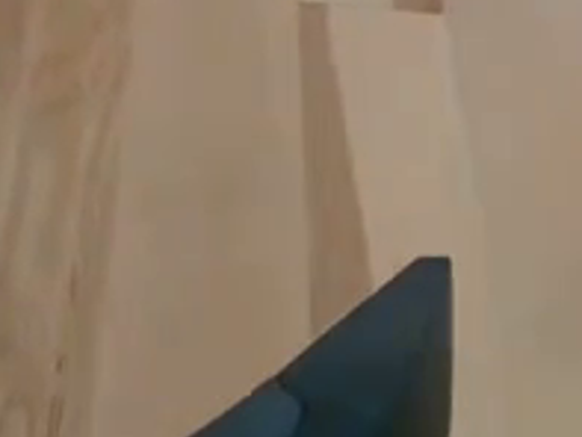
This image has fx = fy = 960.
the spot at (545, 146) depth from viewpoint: 258 millimeters.
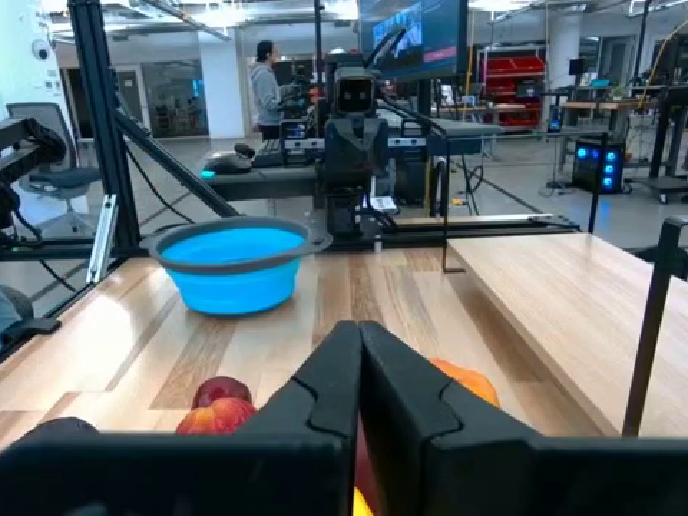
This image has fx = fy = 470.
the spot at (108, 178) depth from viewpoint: 706 millimeters.
